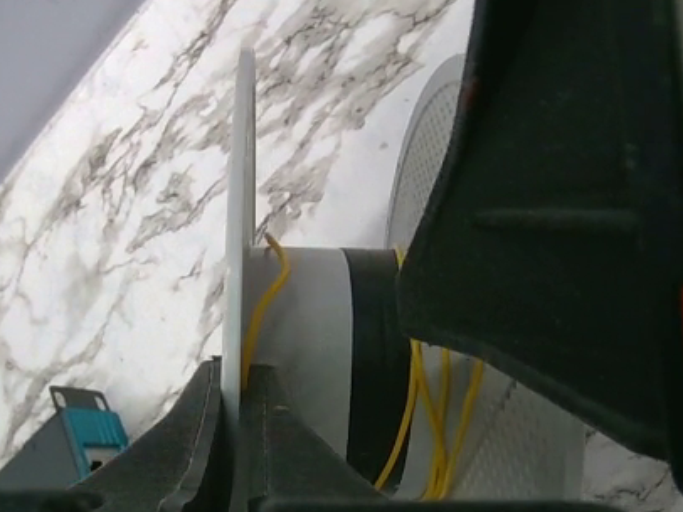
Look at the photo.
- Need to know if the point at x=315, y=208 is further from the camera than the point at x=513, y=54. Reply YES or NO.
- YES.
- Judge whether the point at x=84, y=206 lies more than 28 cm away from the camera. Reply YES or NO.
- YES.
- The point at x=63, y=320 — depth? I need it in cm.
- The point at x=63, y=320 sits about 46.9 cm away.
